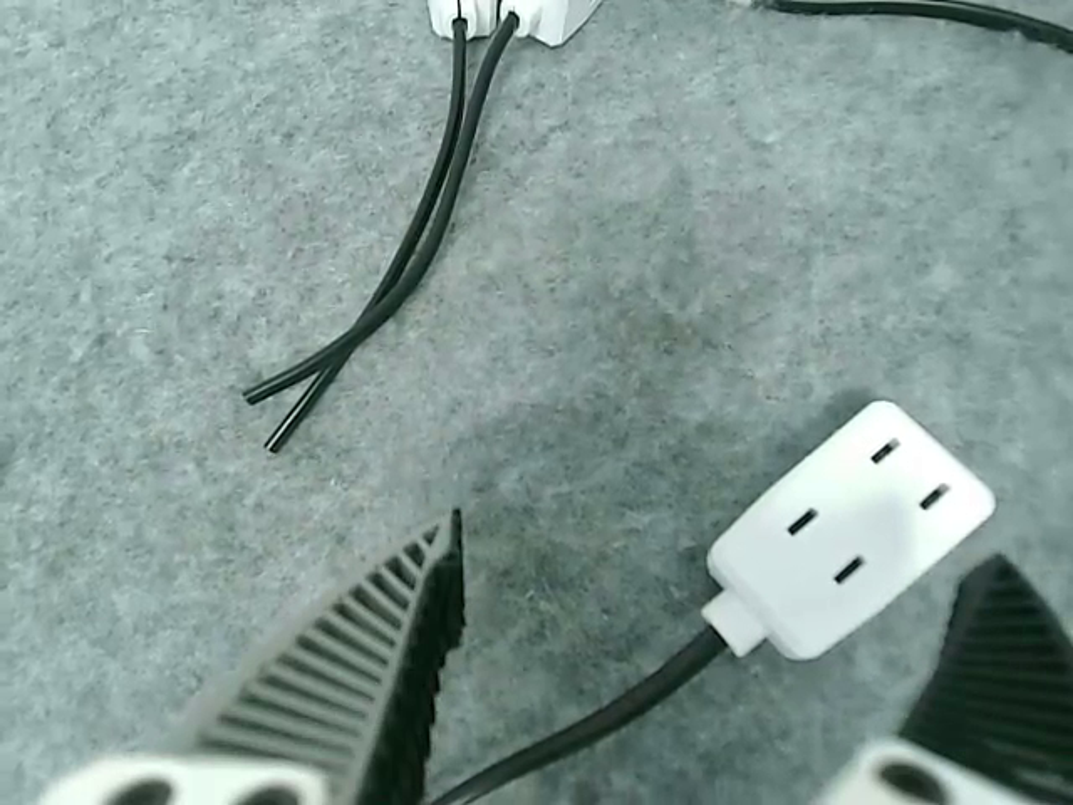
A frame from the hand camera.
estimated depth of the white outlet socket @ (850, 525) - 14.6 cm.
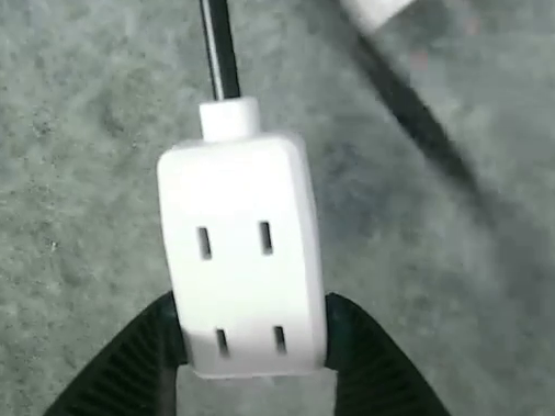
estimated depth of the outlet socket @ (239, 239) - 10.5 cm.
